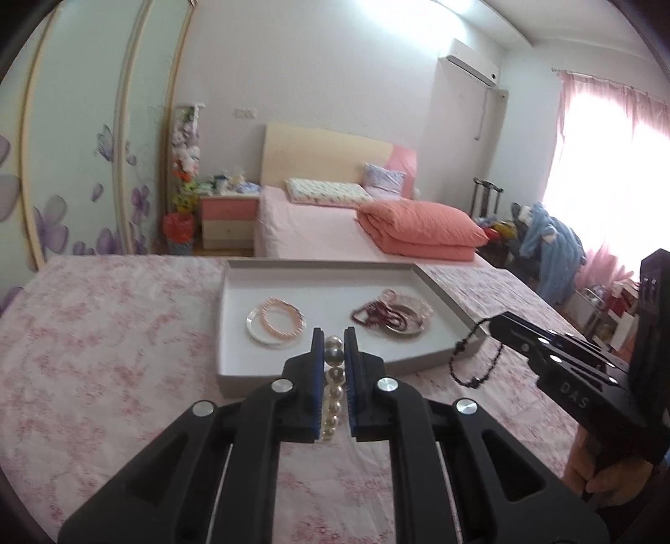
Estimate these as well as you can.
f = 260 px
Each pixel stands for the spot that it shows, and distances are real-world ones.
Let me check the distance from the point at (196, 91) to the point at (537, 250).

From the point at (196, 91) to the point at (537, 250) it is 121.6 in.

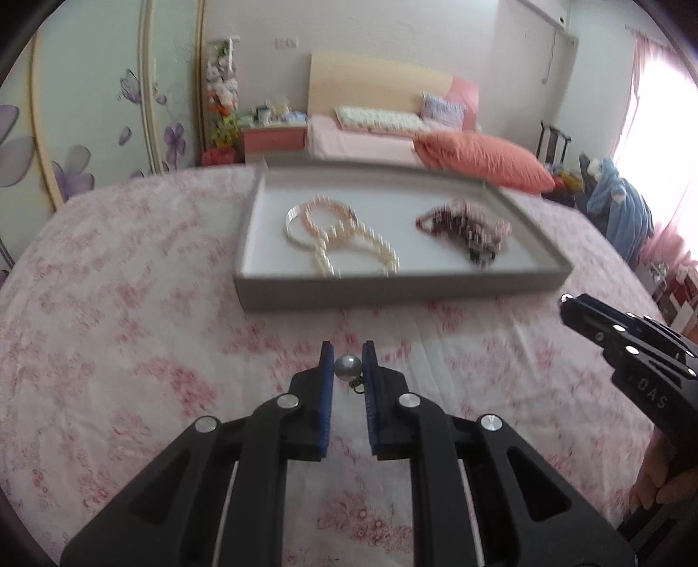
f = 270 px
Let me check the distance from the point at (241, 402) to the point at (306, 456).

From the point at (241, 402) to the point at (306, 456) it is 3.5 in.

